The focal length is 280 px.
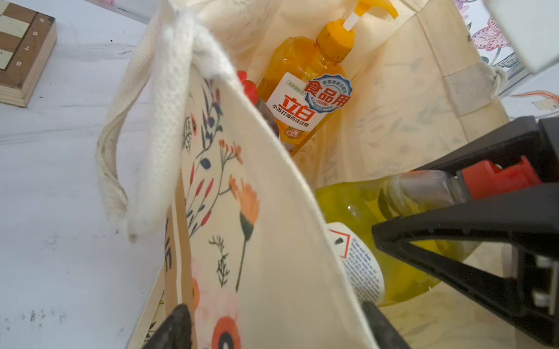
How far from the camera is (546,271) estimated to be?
0.321 feet

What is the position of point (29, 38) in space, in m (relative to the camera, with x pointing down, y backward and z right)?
(-0.149, -0.313, -0.292)

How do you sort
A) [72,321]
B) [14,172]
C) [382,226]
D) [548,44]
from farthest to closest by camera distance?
[14,172] → [72,321] → [382,226] → [548,44]

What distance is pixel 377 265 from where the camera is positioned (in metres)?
0.148

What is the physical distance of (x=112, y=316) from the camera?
26.1 cm

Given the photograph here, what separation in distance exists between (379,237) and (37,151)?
0.348 m

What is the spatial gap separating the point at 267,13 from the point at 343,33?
7.6 cm

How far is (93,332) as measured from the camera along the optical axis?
25.0 cm

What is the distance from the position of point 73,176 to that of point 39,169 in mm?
30

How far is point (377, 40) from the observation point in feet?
0.971

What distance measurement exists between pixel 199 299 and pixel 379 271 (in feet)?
0.298

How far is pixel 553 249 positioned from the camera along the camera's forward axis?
9.1 centimetres

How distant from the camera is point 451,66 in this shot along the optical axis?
0.824 feet

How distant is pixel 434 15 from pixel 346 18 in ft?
0.268

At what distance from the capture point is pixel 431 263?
0.131 metres

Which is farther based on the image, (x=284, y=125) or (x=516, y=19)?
(x=284, y=125)

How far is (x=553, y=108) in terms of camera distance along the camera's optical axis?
66.2cm

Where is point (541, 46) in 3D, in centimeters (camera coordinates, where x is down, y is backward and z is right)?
(-3.5, -7.9, 7.5)

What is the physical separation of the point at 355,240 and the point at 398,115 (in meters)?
0.176

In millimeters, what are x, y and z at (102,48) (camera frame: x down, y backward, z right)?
(-173, -394, -259)

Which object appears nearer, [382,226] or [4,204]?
[382,226]

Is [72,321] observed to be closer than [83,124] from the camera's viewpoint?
Yes

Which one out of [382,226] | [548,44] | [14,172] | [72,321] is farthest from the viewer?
[14,172]
